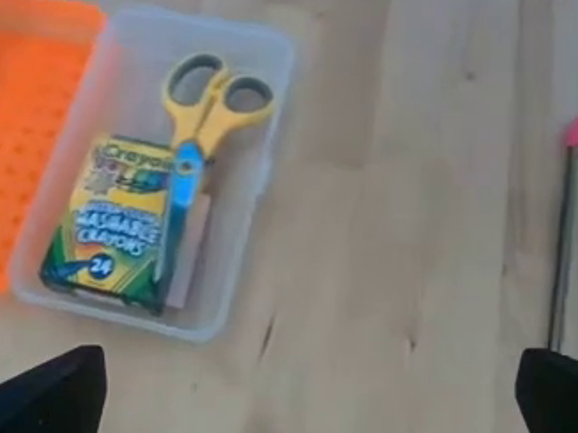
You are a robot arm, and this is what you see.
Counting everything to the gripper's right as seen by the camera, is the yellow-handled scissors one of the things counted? no
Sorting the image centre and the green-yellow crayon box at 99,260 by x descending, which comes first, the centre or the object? the centre
